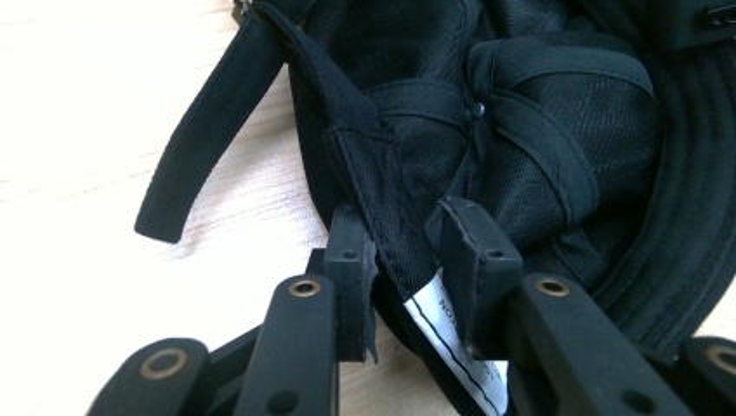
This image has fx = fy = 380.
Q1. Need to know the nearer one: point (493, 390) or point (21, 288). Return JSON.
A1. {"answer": "point (493, 390)"}

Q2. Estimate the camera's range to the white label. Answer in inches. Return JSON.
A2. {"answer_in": 3.3}

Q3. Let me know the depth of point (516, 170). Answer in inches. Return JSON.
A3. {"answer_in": 4.7}

